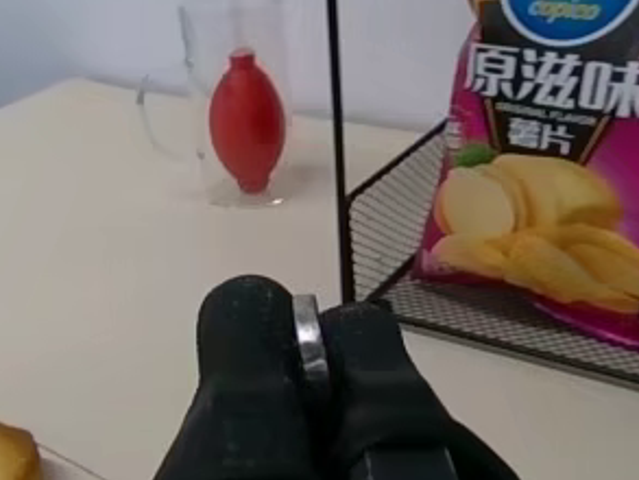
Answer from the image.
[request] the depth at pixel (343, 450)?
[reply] 7.3 centimetres
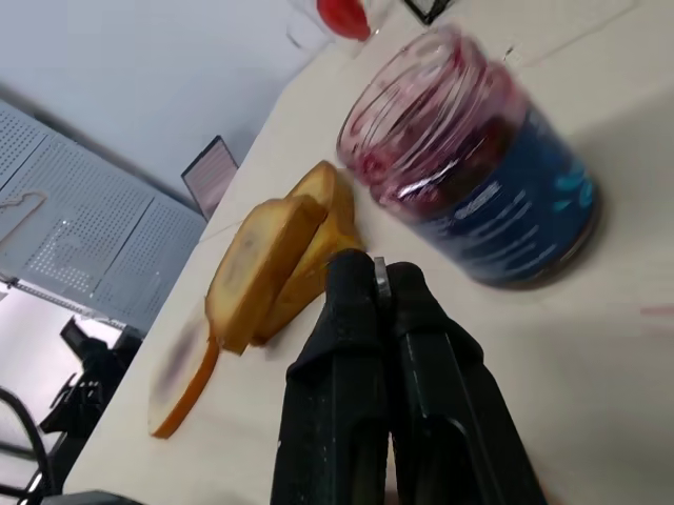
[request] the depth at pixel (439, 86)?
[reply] 11.3 centimetres
